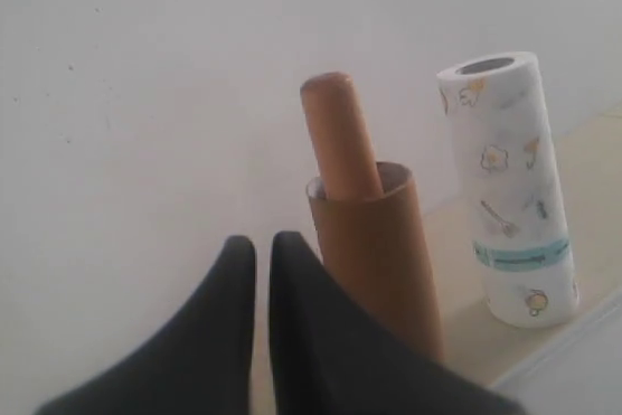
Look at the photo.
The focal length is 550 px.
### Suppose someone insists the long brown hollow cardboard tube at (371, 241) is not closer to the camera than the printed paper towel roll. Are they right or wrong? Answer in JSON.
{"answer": "wrong"}

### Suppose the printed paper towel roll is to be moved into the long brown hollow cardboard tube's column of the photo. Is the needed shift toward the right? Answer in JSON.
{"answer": "no"}

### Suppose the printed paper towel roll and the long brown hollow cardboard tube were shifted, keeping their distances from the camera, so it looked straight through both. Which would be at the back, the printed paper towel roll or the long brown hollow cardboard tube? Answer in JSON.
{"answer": "the printed paper towel roll"}

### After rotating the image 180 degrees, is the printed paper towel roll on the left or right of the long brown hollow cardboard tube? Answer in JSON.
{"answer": "left"}

